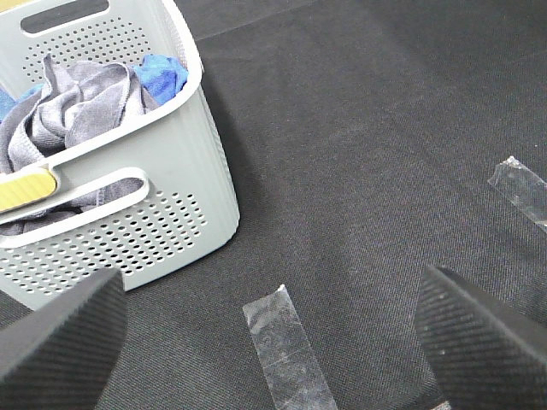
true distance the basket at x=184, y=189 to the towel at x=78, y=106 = 7.1 inches
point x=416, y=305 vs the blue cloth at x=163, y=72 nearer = point x=416, y=305
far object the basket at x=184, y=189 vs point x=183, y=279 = point x=183, y=279
